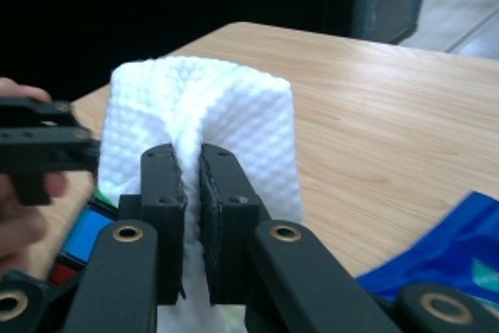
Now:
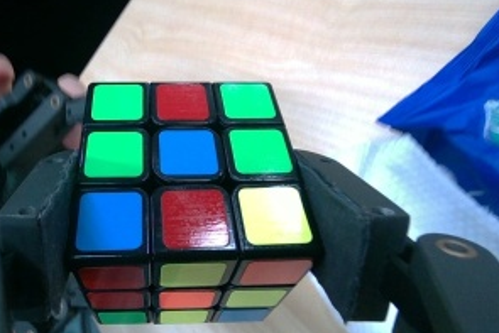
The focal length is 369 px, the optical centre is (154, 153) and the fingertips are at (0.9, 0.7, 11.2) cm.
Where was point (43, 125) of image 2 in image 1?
[56, 142]
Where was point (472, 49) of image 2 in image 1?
[413, 254]
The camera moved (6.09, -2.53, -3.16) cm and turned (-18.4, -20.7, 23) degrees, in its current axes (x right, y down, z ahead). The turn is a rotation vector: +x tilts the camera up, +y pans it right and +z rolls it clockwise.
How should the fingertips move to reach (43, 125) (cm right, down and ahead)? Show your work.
In image 1: (56, 142)
Lens distortion: small
Without the rotation = (56, 142) rotated by (18.4, 20.7, -23) degrees = (167, 36)
Parallax in x = 167 − 43 = 124 px
Pixels from centre = 167 − 154 = 13 px
Depth = (focal length × move right − pixels from centre × move ahead) / parallax = (369 × 6.09 − 13 × (-3.16)) / 124 = (2247.21 − (-41.08)) / 124 = 2288.29 / 124 = 18.5 cm
Right of the camera = (x − centre x) × depth / focal length = (43 − 154) × 18.5 / 369 = -5.6 cm
Down from the camera = (y − centre y) × depth / focal length = (125 − 153) × 18.5 / 369 = -1.4 cm
Offset = (right, down, depth) − fingertips = (-5.6, -1.4, 18.5) − (0.9, 0.7, 11.2) = (-6.5, -2.1, 7.3) cm
Is that point where the fingertips would close? no
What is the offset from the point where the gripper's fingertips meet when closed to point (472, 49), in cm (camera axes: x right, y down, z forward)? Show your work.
In image 1: (413, 254)
Lens distortion: small
Without the rotation = (413, 254) rotated by (18.4, 20.7, -23) degrees = (704, -43)
Parallax in x = 704 − 472 = 232 px
Pixels from centre = 704 − 154 = 550 px
Depth = (focal length × move right − pixels from centre × move ahead) / parallax = (369 × 6.09 − 550 × (-3.16)) / 232 = (2247.21 − (-1738)) / 232 = 3985.21 / 232 = 17.2 cm
Right of the camera ≈ 15.0 cm
Down from the camera ≈ -4.9 cm
Offset = (right, down, depth) − fingertips = (15.0, -4.9, 17.2) − (0.9, 0.7, 11.2) = (14.1, -5.6, 6.0) cm
Is that point where the fingertips would close? no
